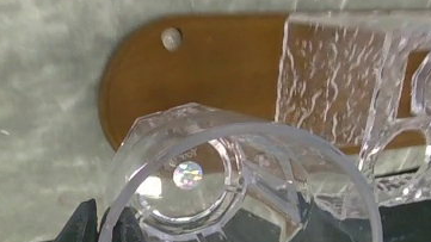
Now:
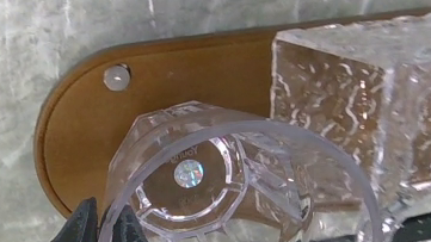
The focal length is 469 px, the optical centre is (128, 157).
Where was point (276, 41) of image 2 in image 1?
[288, 20]
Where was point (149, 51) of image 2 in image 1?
[197, 20]
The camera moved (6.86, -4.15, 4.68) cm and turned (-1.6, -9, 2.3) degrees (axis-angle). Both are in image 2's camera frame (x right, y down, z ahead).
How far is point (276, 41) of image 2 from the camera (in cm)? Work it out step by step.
Match in image 1: (288, 20)
Lens distortion: small
With the camera's turn undone = (288, 20) rotated by (1.6, 9, -2.3) degrees = (371, -13)
Parallax in x = 371 - 276 = 95 px
Pixels from centre = 371 - 128 = 243 px
Depth = (focal length * move right - pixels from centre * move ahead) / parallax = (469 * 6.86 - 243 * 4.68) / 95 = (3217.34 - 1137.24) / 95 = 2080.1 / 95 = 21.9 cm
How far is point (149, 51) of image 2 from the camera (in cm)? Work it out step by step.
Match in image 1: (197, 20)
Lens distortion: small
With the camera's turn undone = (197, 20) rotated by (1.6, 9, -2.3) degrees = (269, -4)
Parallax in x = 269 - 149 = 120 px
Pixels from centre = 269 - 128 = 141 px
Depth = (focal length * move right - pixels from centre * move ahead) / parallax = (469 * 6.86 - 141 * 4.68) / 120 = (3217.34 - 659.88) / 120 = 2557.46 / 120 = 21.3 cm
